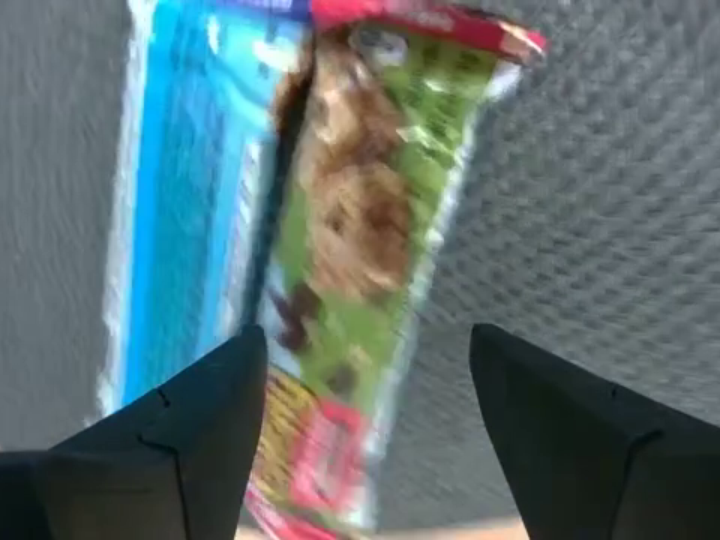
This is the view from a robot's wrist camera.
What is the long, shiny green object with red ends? It is a wrapped snack that looks like a bar.
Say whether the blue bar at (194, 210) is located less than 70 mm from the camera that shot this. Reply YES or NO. NO.
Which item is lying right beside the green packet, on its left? The blue packet
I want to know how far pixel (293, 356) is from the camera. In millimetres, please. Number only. 104
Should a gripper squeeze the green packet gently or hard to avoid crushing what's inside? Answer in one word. Gently
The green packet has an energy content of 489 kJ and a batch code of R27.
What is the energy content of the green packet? 489 kJ
